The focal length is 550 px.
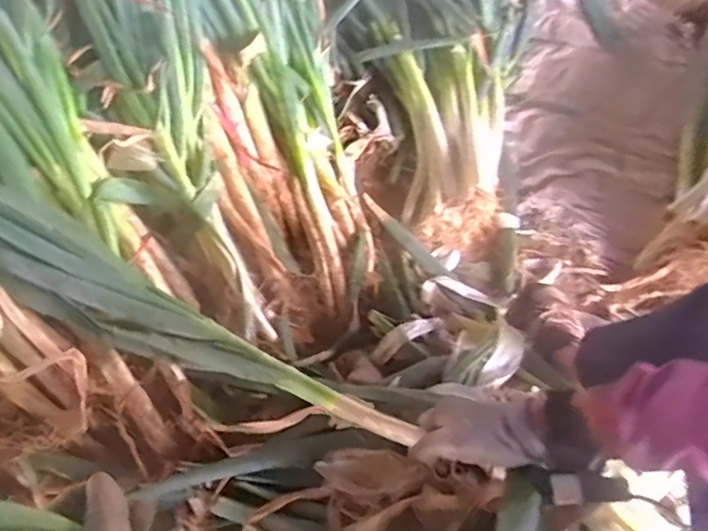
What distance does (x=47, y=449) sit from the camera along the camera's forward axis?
2.194ft

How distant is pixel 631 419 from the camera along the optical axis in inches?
16.41

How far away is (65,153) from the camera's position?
0.727m

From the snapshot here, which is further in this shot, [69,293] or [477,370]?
[477,370]

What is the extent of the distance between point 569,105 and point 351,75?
0.524 m

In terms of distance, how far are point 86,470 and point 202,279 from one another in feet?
1.021

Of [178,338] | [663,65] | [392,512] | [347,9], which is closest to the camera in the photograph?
[392,512]

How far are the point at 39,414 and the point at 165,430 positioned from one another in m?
0.167

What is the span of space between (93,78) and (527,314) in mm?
775

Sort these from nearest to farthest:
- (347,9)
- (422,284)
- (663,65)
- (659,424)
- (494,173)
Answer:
(659,424) → (422,284) → (494,173) → (347,9) → (663,65)

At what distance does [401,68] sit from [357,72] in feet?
0.334

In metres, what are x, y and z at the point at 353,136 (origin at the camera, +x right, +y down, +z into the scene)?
(-0.003, -0.271, 1.149)

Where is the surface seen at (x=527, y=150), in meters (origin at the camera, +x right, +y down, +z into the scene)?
(0.369, -0.247, 1.195)

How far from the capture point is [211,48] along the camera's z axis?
3.081 ft

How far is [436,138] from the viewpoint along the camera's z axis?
1.108 m

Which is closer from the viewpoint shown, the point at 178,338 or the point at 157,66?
the point at 178,338

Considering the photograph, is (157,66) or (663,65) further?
(663,65)

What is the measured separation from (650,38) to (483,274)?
93.3cm

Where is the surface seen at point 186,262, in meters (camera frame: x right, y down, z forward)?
(-0.265, -0.005, 0.848)

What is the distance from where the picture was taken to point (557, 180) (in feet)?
3.717

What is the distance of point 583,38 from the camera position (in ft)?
4.677

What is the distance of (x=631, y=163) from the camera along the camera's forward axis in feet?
3.859

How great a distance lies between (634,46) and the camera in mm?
1454
